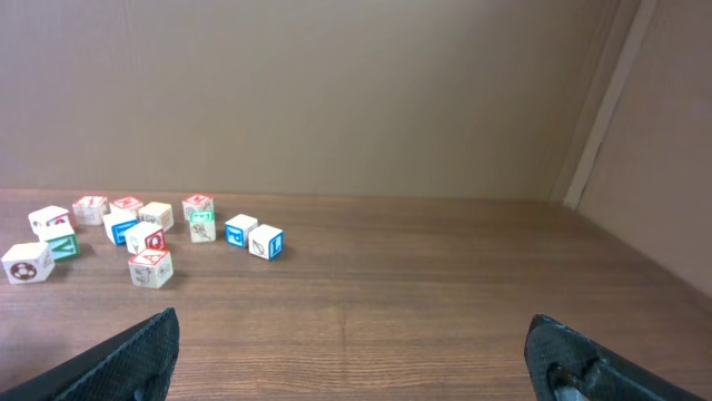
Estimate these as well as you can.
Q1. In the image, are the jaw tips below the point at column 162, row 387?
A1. No

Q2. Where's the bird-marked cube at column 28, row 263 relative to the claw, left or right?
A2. Left

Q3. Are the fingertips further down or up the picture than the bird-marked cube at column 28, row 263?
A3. Down

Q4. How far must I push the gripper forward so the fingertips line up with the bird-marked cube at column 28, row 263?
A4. 23.2cm

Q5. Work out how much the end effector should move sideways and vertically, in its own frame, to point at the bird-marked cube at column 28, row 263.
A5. Left: 33.5cm and down: 14.1cm

